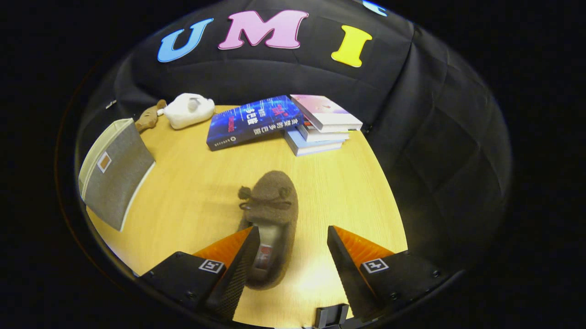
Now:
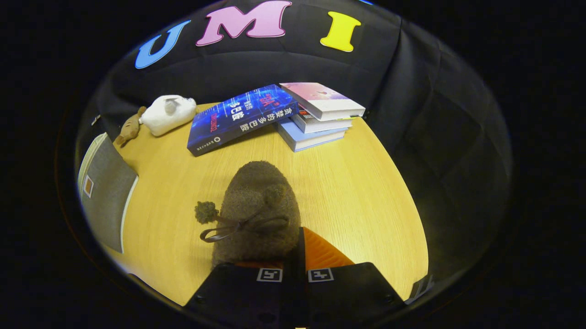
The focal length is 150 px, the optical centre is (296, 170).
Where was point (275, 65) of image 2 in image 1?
[288, 76]
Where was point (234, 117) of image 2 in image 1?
[249, 121]
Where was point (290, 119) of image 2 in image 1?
[296, 128]
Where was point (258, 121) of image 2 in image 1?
[269, 127]
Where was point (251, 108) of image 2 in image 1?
[264, 115]
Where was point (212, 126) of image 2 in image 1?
[230, 127]
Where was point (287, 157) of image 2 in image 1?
[290, 160]
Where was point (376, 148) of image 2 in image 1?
[369, 159]
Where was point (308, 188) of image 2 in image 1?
[304, 186]
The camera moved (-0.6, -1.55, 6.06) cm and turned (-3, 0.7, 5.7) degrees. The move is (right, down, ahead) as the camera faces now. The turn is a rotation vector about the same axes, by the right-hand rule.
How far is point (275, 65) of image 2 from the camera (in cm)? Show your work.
Match in image 1: (288, 76)
Lens distortion: too large to triangulate
Depth ~ 45.8 cm
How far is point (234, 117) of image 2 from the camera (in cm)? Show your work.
Match in image 1: (249, 121)
Lens distortion: too large to triangulate
Depth ~ 29.6 cm
